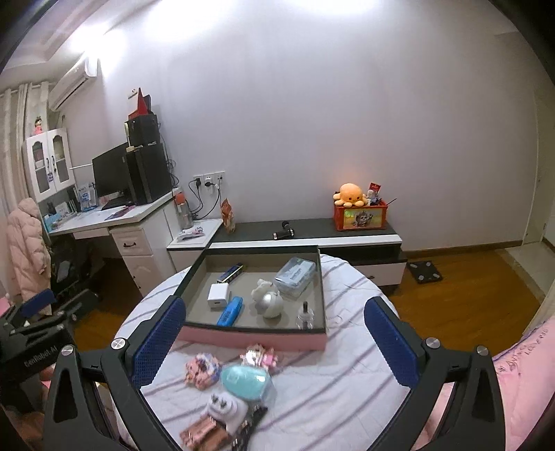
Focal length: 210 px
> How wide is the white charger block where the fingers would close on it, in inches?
2 inches
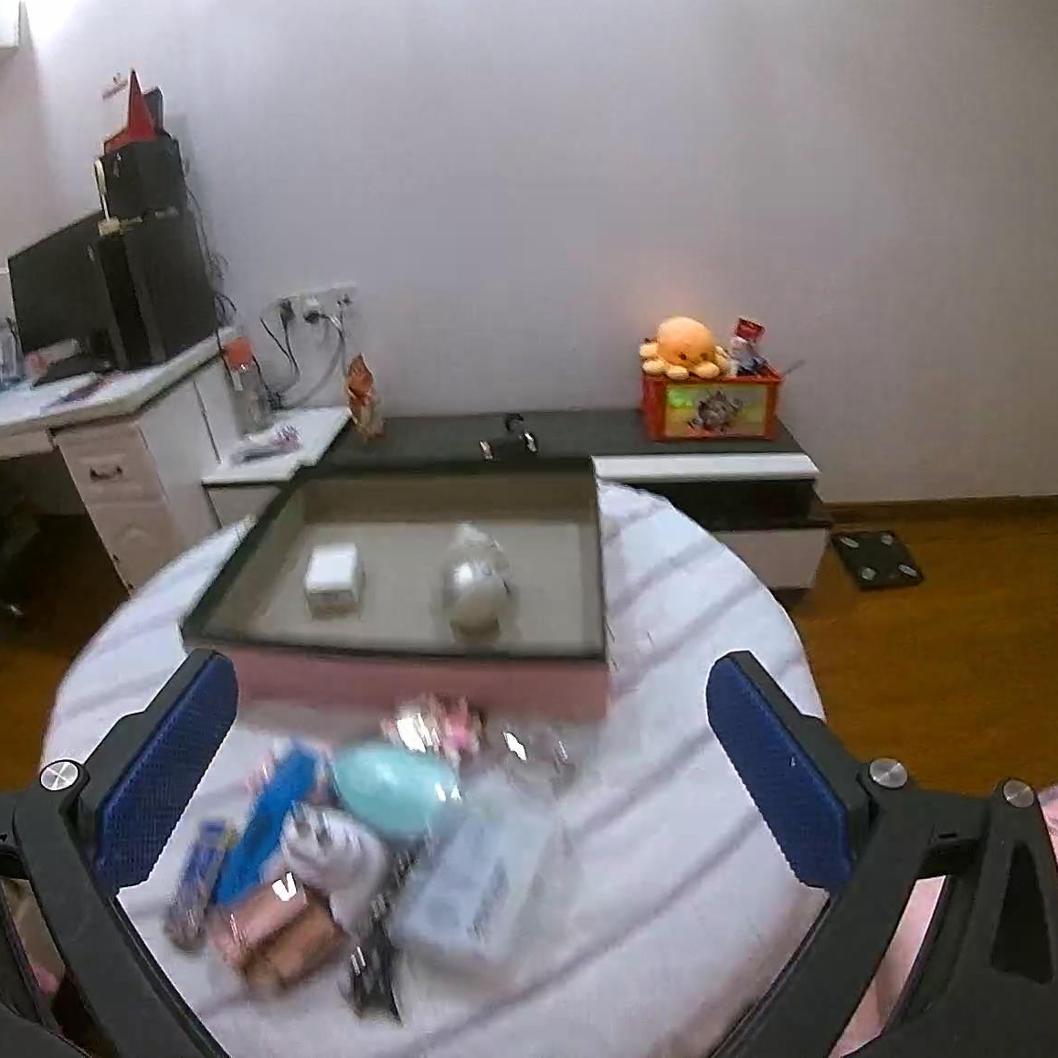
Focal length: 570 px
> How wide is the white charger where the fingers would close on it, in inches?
2 inches
